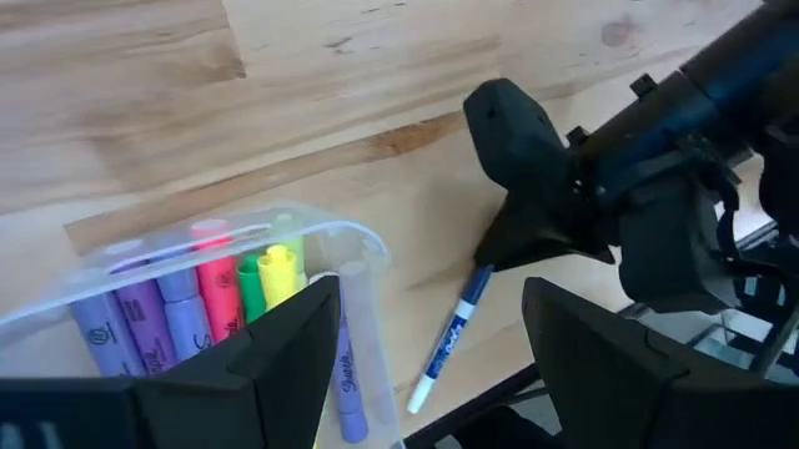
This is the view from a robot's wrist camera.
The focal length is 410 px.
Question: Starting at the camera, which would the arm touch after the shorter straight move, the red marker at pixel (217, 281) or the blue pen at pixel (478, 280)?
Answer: the red marker

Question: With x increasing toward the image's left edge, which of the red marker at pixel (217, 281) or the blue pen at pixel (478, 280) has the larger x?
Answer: the red marker

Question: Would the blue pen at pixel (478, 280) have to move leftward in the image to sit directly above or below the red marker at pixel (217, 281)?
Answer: yes

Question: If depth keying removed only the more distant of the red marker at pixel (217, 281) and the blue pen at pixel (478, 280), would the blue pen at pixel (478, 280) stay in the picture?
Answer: no

